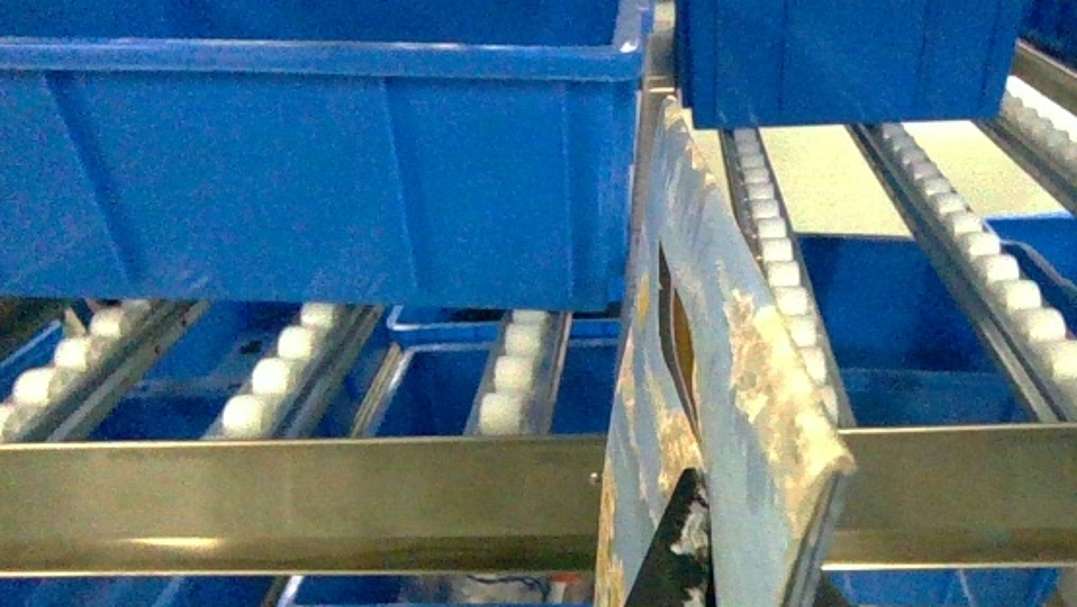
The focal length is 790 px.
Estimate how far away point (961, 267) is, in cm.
56.9
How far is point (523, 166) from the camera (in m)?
0.458
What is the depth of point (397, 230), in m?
0.472
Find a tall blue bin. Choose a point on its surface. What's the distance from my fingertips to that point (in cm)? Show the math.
Where the fingertips would meet: at (707, 500), depth ≈ 10.0 cm
Tall blue bin: at (821, 12), depth ≈ 74.4 cm
Forward = object depth - fingertip depth = 74.4 - 10.0 = 64.4 cm
Right of the fingertips ≈ 16.4 cm
Down from the fingertips ≈ -31.9 cm
Total distance = √(forward² + right² + down²) = √(64.4² + 16.4² + (-31.9)²) = 73.7 cm
